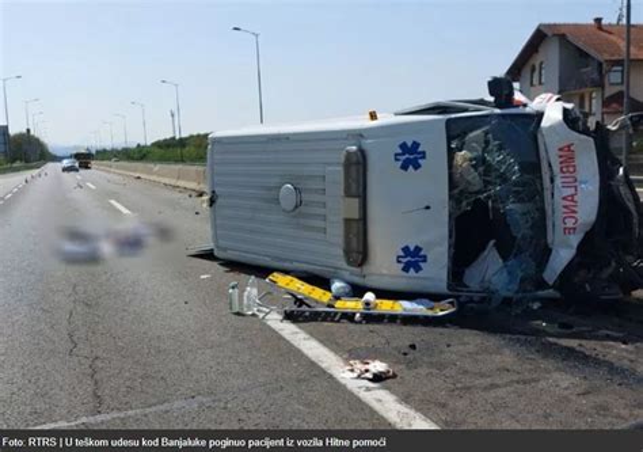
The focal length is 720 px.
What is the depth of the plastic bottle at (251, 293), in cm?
667.4
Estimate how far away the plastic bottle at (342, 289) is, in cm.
681.6
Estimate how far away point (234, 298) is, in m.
6.64
